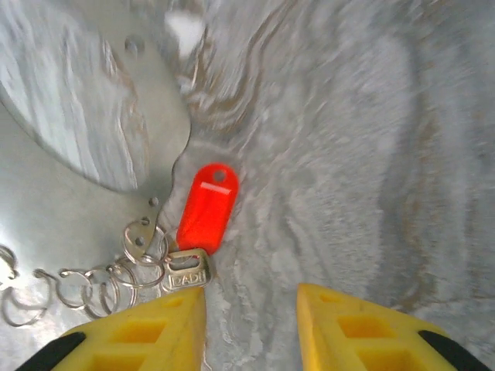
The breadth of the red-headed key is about twenty-two millimetres.
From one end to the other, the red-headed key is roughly forty-three millimetres.
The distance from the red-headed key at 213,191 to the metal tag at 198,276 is forty-four millimetres.
